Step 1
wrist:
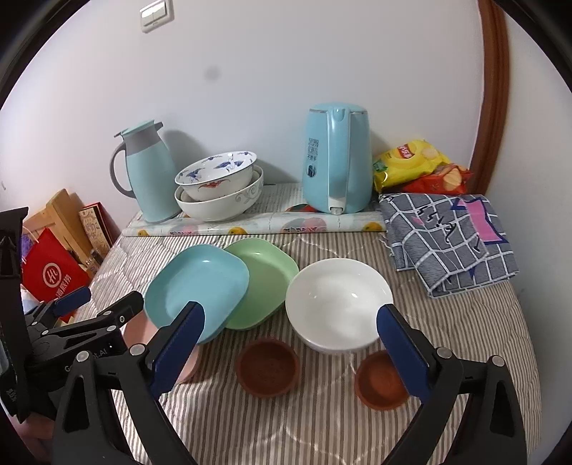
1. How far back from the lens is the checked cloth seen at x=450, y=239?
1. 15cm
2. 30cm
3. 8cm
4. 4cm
2.
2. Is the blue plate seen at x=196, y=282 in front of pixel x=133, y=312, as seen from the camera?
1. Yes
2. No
2.
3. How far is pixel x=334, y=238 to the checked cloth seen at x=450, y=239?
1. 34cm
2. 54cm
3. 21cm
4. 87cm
3.
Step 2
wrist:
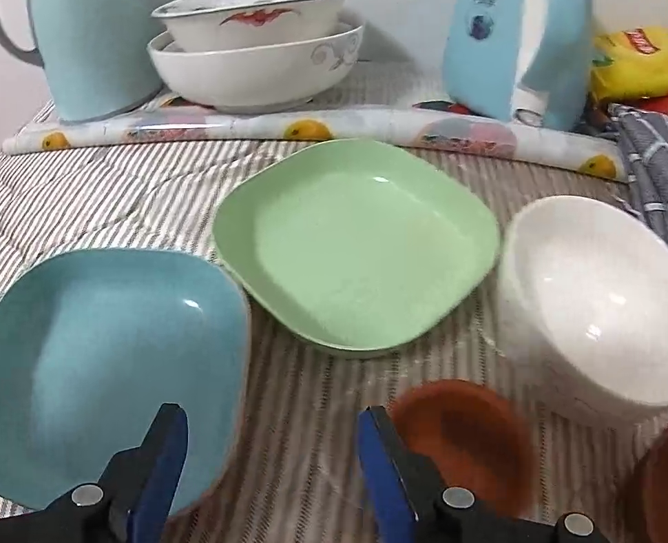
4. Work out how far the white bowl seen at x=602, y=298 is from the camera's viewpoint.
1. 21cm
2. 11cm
1.
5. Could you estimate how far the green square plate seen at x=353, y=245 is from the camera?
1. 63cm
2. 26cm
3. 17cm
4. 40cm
2.
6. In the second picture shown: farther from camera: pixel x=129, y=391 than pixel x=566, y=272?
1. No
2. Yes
1.
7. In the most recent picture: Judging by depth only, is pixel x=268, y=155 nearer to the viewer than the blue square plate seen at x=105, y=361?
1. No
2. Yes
1.
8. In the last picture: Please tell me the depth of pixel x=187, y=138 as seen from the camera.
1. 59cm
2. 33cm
2.
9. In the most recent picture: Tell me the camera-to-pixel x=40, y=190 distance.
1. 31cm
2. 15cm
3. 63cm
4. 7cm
1.
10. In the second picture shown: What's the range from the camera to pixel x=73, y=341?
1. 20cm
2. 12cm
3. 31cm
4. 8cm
1.
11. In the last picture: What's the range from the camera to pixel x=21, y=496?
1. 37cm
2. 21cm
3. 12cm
3.
